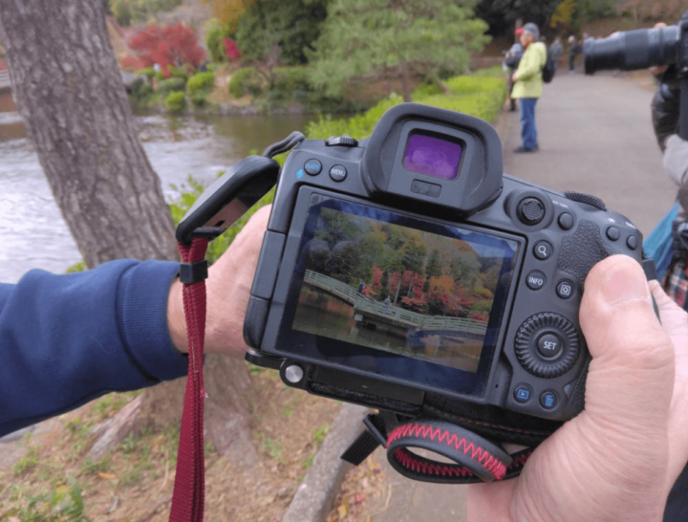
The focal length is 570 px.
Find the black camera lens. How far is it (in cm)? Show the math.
Location: (632, 50)
Edges: (584, 58), (677, 42)
Apparent size = √((677 − 584)² + (58 − 42)²) = 94 px
Real size ≈ 21.0 cm
Depth = focal length × real size / apparent size = 570 × 21.0 / 94 = 127.3 cm
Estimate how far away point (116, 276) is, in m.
1.06
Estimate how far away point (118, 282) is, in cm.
106.0
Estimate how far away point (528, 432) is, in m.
0.86
